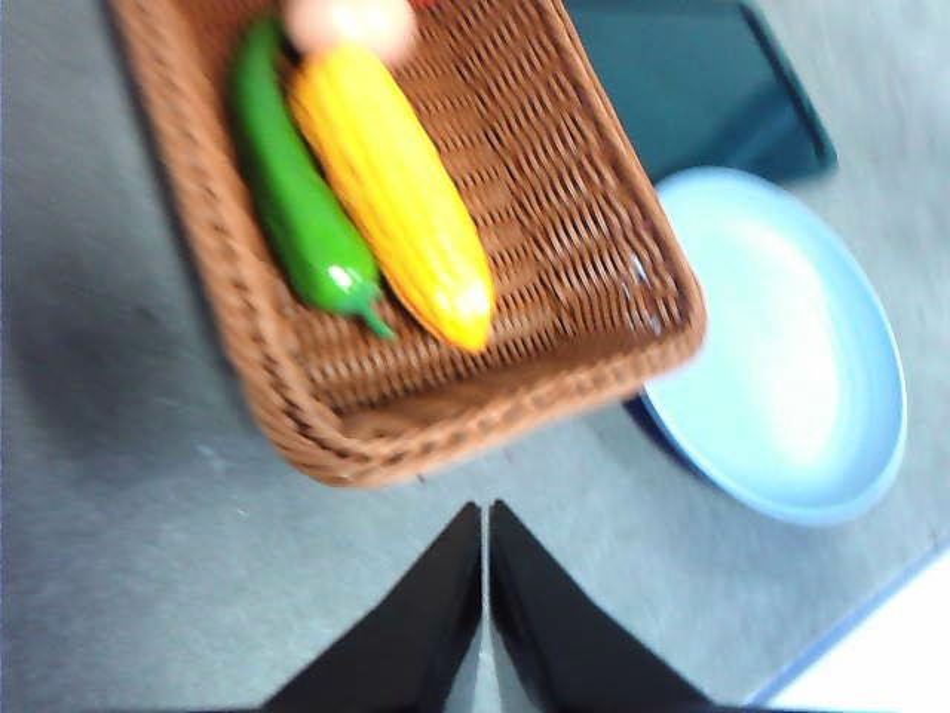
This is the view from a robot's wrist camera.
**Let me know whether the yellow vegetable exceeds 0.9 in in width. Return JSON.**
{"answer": true}

